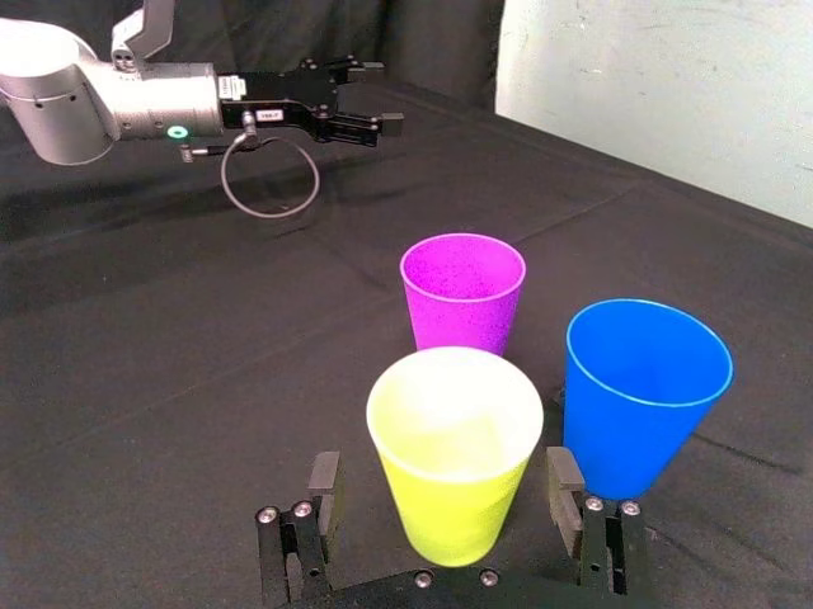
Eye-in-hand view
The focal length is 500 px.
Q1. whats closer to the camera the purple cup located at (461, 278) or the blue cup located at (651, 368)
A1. blue cup

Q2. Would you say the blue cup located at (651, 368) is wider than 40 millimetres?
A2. yes

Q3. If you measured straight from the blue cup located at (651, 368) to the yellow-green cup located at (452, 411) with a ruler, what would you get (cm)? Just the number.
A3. 10.2

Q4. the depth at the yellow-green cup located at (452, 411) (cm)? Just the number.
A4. 21.5

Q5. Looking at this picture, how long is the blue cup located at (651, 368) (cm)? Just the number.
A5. 8.7

